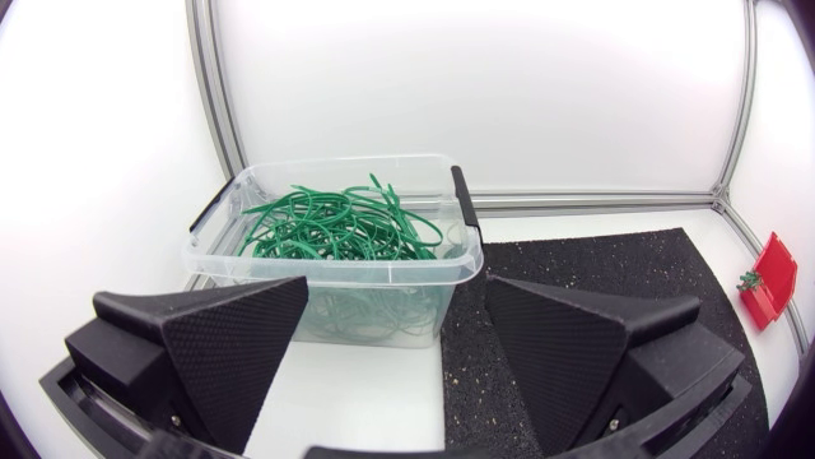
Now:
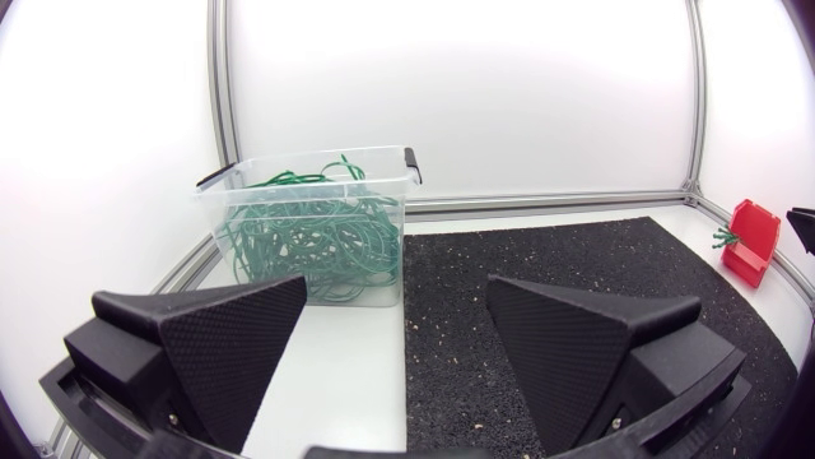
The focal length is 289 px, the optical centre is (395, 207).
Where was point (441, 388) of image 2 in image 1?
[479, 449]
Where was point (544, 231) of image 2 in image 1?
[584, 245]
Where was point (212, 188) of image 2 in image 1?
[210, 222]
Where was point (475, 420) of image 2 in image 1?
out of view
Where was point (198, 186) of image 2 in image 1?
[191, 232]
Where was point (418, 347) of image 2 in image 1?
[458, 405]
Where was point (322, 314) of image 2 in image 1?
[354, 352]
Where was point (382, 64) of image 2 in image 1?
[414, 34]
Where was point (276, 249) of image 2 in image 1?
hidden
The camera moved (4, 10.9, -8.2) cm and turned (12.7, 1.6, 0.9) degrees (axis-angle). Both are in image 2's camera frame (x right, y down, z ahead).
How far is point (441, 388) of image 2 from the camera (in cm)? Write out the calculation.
Same point in image 1: (479, 449)
Lens distortion: too large to triangulate
Depth ~ 23.0 cm
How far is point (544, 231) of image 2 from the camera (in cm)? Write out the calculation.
Same point in image 1: (584, 245)
Lens distortion: too large to triangulate
Depth ~ 49.3 cm
